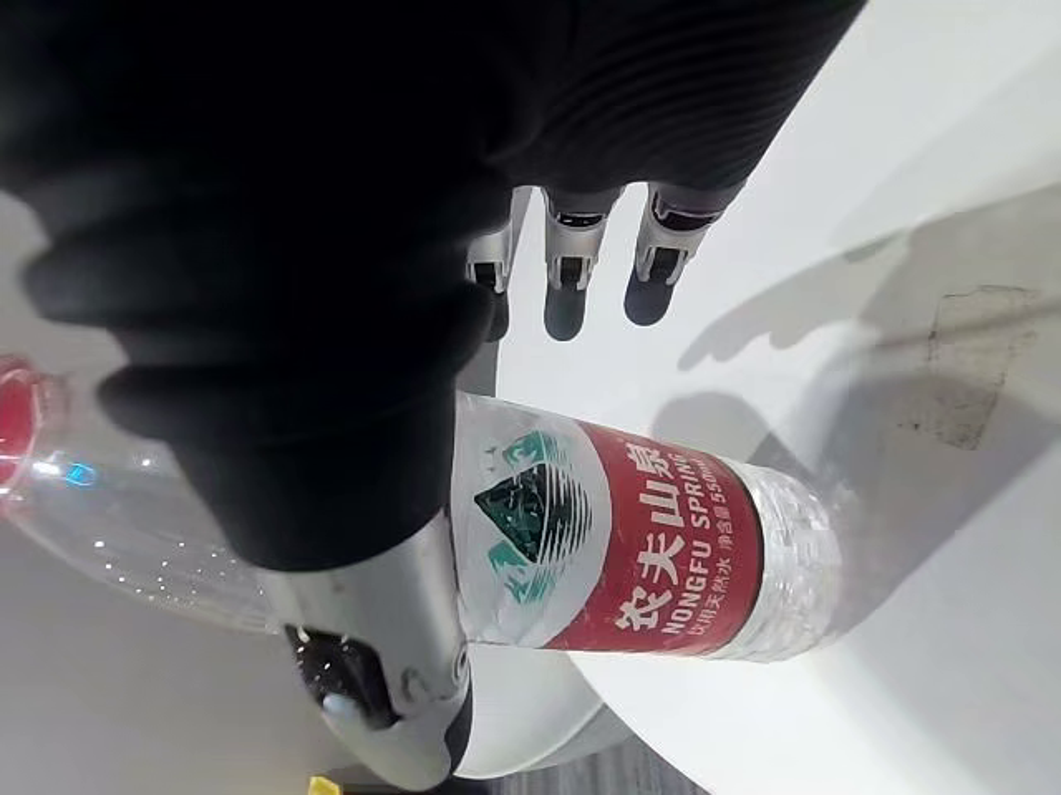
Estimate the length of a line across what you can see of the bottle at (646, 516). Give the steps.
Physical size ≈ 5.1 cm
Edge pixels: (637, 649), (652, 441)
Apparent size = √((652 - 637)² + (649 - 441)²) = 209 px
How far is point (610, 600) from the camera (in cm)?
10.5
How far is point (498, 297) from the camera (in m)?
0.151
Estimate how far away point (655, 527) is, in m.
0.111
